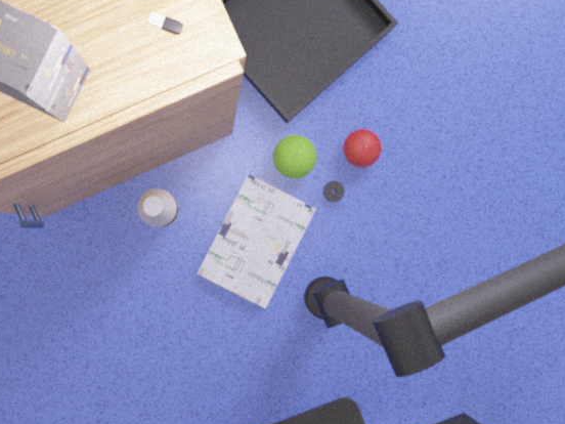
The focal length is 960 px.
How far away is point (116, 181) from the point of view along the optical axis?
158.2cm

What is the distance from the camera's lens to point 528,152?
5.578 feet

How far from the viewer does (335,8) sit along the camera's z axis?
1679 mm

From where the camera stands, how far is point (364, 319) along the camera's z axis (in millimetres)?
1134

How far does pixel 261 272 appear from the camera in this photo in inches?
64.61

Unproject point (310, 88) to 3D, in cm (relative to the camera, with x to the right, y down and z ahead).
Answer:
(4.9, -21.4, 167.3)

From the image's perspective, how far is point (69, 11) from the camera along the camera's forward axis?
1008 millimetres

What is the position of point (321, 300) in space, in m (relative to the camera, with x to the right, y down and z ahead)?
(0.061, 0.138, 1.503)

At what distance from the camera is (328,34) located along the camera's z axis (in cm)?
167.7

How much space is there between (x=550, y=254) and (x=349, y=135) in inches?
24.73

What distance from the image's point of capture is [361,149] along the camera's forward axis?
1.619 metres

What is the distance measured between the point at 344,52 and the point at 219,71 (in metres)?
0.695

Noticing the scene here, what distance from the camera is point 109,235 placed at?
5.400 ft

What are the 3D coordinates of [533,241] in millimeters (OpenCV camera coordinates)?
(440, 51, 1697)
